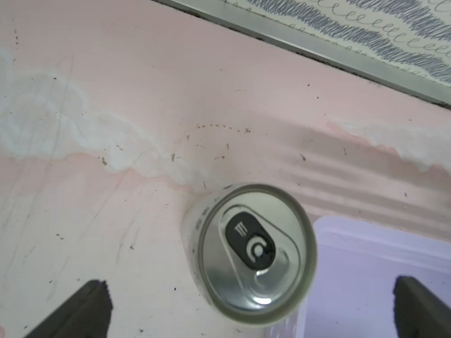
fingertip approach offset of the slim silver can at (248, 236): 33 millimeters
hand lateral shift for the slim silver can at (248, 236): 1 millimeter left
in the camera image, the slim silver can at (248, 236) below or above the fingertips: above
